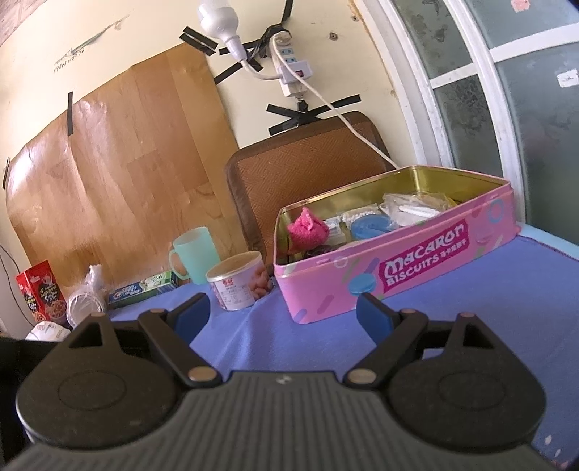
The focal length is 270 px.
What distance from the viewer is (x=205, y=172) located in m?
0.570

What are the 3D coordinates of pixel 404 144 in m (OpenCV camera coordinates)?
(0.305, -0.218, 0.592)

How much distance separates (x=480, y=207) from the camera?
0.732ft

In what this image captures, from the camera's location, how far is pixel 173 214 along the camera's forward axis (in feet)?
1.927

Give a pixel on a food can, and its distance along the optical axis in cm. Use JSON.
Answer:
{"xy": [241, 281], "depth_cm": 34.1}

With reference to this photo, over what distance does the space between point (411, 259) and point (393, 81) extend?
514 mm

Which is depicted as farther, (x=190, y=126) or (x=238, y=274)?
(x=190, y=126)

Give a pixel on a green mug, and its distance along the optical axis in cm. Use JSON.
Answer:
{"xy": [195, 255], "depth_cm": 50.8}

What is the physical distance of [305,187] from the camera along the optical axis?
0.562 meters

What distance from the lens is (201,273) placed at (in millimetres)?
519

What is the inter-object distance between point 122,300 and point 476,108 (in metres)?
0.862

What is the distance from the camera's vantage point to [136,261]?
605 mm

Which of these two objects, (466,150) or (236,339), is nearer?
(236,339)

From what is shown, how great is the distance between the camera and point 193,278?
0.527m

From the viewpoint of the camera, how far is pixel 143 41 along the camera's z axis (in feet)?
1.579

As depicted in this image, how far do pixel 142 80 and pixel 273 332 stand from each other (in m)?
0.604

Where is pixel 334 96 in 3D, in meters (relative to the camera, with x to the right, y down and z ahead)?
(0.123, -0.312, 0.558)

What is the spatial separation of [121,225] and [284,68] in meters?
0.517

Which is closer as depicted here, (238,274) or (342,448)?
(342,448)
